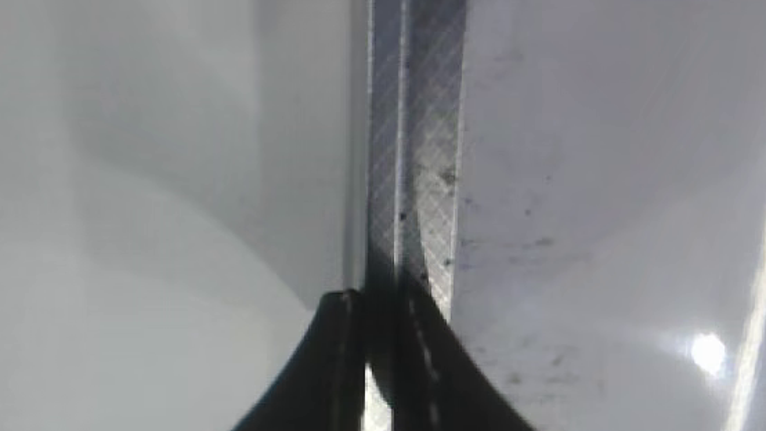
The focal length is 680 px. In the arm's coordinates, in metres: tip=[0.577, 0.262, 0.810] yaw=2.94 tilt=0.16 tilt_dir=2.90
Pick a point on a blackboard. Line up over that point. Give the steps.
Blackboard: at (708, 352)
Where the gripper would land: (374, 333)
Error right in the picture ≈ 0.066 m
Error up in the picture ≈ -0.010 m
Picture right, in the arm's axes = (cos(yaw), sin(yaw)) = (cos(2.94), sin(2.94)) = (-0.980, 0.200)
Picture up, in the arm's axes = (-sin(yaw), cos(yaw)) = (-0.200, -0.980)
Move = error right · picture right + error up · picture up = 0.066 · (-0.980, 0.200) + (-0.010) · (-0.200, -0.980) = (-0.063, 0.023) m
New position = tip + move = (0.577, 0.262) + (-0.063, 0.023) = (0.514, 0.285) m
Distance to move = √((-0.063)² + 0.023²) = 0.067 m
Lined up before the move (within 0.02 m)? 0.067 ≥ 0.02, so no
